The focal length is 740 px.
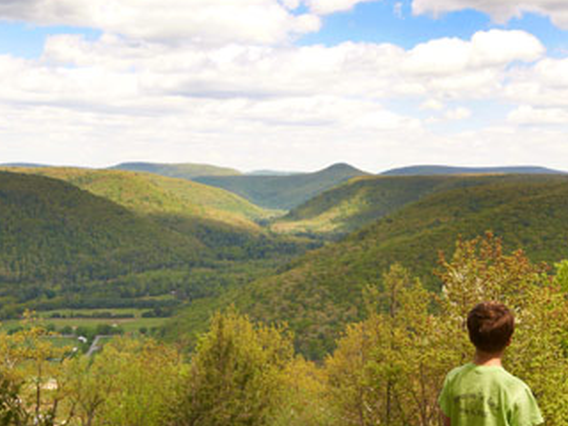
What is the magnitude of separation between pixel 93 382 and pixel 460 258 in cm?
2275

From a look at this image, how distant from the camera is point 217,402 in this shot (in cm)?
3456

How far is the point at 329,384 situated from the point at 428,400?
44.0 feet

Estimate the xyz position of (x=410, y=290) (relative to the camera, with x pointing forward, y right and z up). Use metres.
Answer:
(27.52, 4.78, -2.92)

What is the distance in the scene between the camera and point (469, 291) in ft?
73.6

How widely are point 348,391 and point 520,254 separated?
14139 millimetres

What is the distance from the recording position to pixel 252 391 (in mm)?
36011

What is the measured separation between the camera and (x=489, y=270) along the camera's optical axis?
73.1ft

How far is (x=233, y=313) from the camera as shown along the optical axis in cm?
3796

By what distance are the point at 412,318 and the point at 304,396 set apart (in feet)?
69.2

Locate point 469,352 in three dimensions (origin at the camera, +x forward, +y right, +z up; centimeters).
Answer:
(2153, 548, -412)

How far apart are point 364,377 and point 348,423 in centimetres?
475

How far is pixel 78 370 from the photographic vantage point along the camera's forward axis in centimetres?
3833

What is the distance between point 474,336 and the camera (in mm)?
4240

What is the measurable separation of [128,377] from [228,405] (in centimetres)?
963

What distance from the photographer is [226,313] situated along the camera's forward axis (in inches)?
1522

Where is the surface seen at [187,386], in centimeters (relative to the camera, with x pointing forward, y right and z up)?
(3622, -474, -857)

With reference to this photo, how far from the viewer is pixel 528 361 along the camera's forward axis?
20.3 metres
